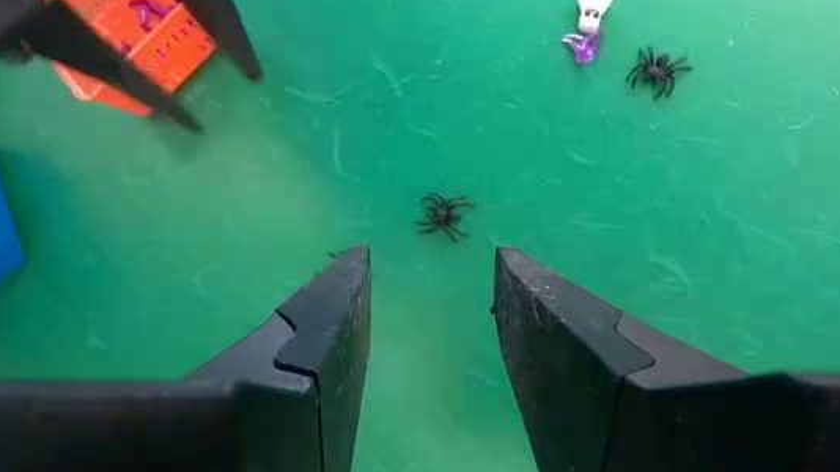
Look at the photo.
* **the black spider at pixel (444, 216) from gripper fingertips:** 18.4 cm.
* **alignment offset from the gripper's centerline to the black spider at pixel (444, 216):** Right by 1.7 cm, down by 6.2 cm.
